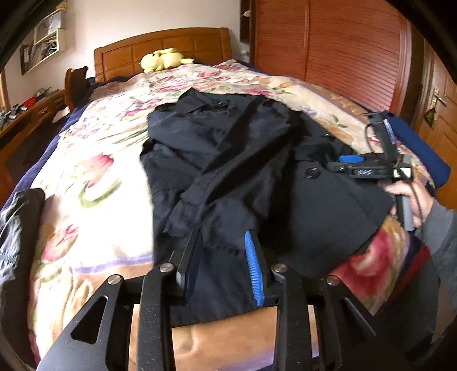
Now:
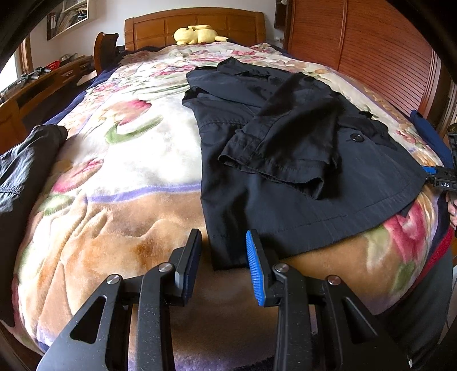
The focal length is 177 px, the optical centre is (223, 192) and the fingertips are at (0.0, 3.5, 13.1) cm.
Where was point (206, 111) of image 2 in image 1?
[156, 176]
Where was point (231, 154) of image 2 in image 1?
[171, 229]
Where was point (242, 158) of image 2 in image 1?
[180, 231]
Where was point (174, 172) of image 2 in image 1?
[132, 245]
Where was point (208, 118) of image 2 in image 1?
[157, 185]
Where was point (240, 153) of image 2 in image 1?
[178, 227]
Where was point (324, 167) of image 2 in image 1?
[263, 223]
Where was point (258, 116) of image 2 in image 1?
[200, 174]
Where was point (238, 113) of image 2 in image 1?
[186, 171]
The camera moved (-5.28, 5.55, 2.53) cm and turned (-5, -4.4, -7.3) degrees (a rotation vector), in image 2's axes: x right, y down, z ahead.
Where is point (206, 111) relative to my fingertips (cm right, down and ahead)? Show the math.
Same point in image 1: (156, 176)
Lens distortion: too large to triangulate
Depth by eye ≈ 24.1 cm
Right of the camera ≈ -2.6 cm
Down from the camera ≈ -12.0 cm
From the fingertips = (right, down, depth) - fingertips = (-2.6, -12.0, 24.1) - (0.0, 3.5, 13.1) = (-2.6, -15.5, 11.0) cm
Between the fingers? no
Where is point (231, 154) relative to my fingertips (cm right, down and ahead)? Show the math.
Same point in image 1: (171, 229)
Lens distortion: small
With the camera's turn undone = (171, 229) rotated by (5, 4.4, 7.3) degrees = (183, 207)
Parallax in y = 207 - 154 = 53 px
Pixels from centre = 207 - 192 = 15 px
Depth = (focal length * move down - pixels from centre * move ahead) / parallax = (177 * 5.55 - 15 * 2.53) / 53 = (982.35 - 37.95) / 53 = 944.4 / 53 = 17.8 cm
Right of the camera = (x - centre x) * depth / focal length = (231 - 223) * 17.8 / 177 = 0.8 cm
Down from the camera = (y - centre y) * depth / focal length = (154 - 192) * 17.8 / 177 = -3.8 cm
From the fingertips = (right, down, depth) - fingertips = (0.8, -3.8, 17.8) - (0.0, 3.5, 13.1) = (0.8, -7.3, 4.7) cm
Between the fingers? no
